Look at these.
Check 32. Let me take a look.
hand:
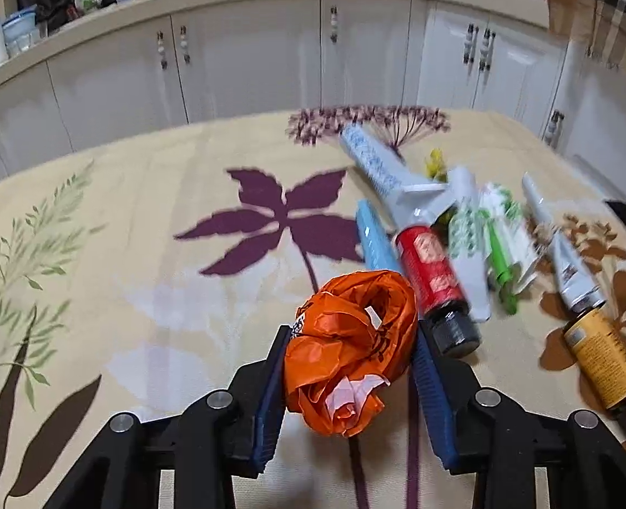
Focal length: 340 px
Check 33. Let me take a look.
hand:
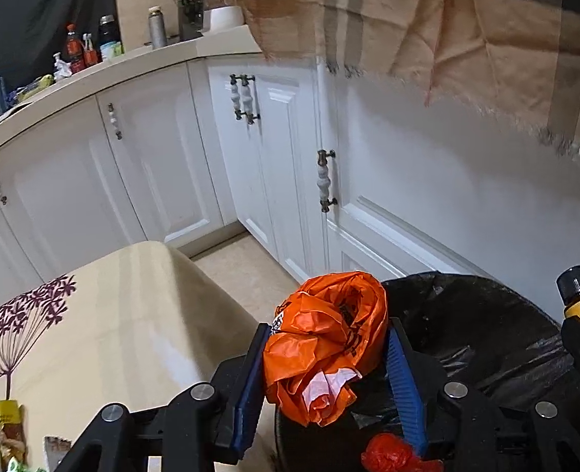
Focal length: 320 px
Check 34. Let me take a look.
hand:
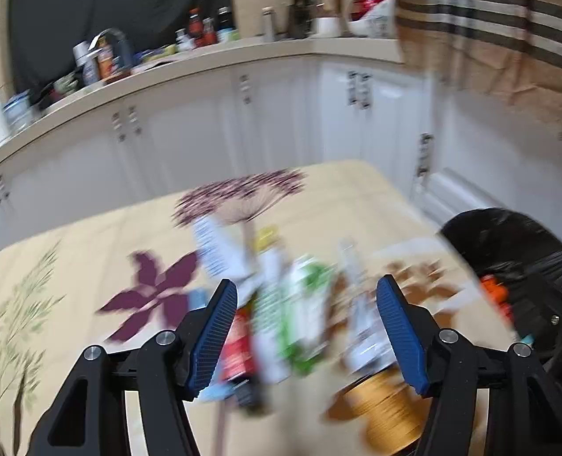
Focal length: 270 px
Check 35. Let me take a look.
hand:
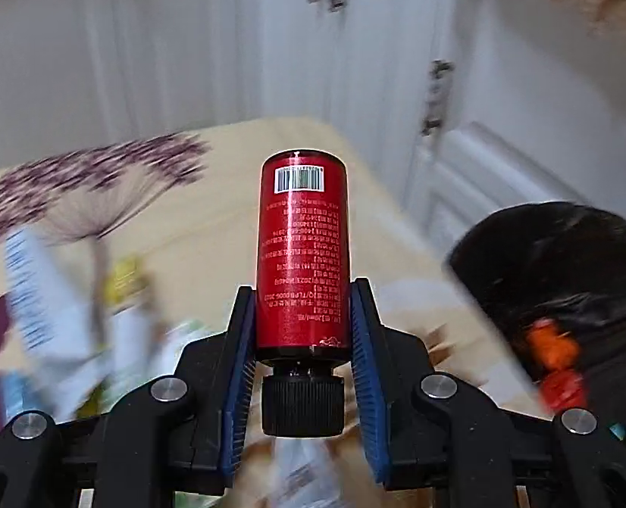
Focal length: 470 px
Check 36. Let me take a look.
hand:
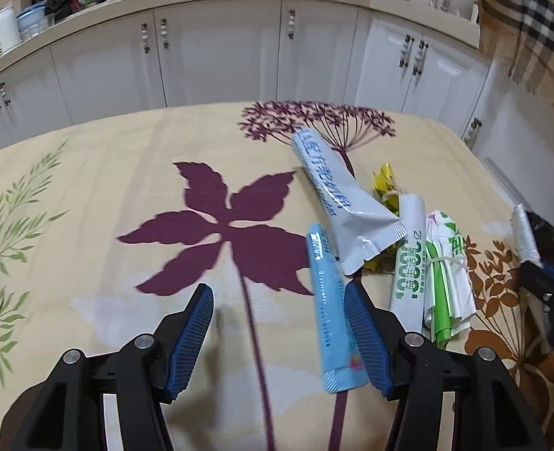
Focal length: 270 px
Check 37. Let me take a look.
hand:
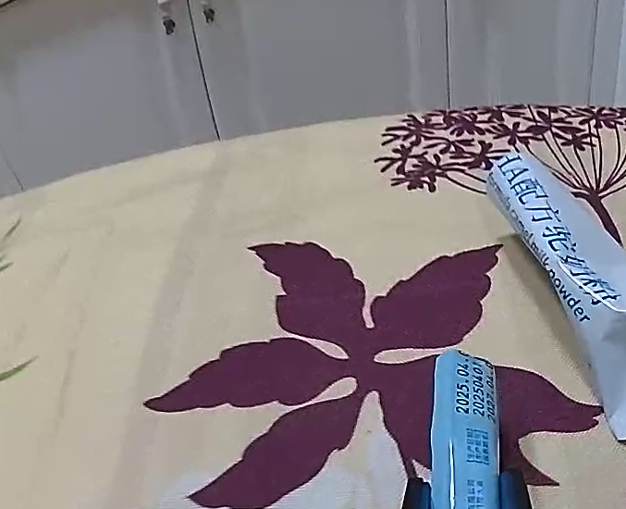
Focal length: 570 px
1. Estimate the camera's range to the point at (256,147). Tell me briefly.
Close to 310 mm.
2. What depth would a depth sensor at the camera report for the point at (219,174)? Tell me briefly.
Depth: 293 mm.
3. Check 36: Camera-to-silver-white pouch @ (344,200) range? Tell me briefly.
It's roughly 149 mm from the lens.
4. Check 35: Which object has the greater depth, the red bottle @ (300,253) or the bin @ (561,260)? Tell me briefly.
The bin is further.
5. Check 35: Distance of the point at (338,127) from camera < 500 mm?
no
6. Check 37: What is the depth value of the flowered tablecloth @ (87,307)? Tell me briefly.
Estimated at 227 mm.
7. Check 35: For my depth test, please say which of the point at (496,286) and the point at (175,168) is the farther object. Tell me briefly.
The point at (496,286) sits farther back.
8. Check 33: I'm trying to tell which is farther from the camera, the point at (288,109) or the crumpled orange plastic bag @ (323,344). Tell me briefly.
Probably the point at (288,109).
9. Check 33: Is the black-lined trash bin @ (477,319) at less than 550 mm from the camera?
yes
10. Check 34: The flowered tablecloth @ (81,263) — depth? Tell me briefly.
It's 271 mm away.
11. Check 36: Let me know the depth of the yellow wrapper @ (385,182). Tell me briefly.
That's 171 mm.
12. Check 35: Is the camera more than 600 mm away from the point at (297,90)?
yes
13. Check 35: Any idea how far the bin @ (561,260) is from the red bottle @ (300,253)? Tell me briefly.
Somewhere around 404 mm.
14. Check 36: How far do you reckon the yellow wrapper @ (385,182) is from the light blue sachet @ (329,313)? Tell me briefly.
I'd say 99 mm.
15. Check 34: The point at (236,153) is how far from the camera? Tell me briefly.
It's about 1082 mm away.
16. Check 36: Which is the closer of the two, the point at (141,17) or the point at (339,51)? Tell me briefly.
That's the point at (141,17).
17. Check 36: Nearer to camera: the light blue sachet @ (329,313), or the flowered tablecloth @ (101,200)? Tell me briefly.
That would be the light blue sachet.
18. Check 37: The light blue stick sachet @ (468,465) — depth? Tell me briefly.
I'd estimate 104 mm.
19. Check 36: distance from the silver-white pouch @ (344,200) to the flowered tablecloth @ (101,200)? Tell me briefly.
It's about 178 mm.
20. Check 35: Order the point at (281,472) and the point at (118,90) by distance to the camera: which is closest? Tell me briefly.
Looks like the point at (281,472).
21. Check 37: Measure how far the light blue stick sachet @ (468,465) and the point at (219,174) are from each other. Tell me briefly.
Around 221 mm.
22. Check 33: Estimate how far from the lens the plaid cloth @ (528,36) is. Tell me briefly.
The camera is 138 mm from the plaid cloth @ (528,36).
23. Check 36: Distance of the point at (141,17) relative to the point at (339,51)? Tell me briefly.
The distance is about 745 mm.
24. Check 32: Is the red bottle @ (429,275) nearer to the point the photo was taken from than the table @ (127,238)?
yes
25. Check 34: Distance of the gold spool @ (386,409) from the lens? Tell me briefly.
Approximately 113 mm.
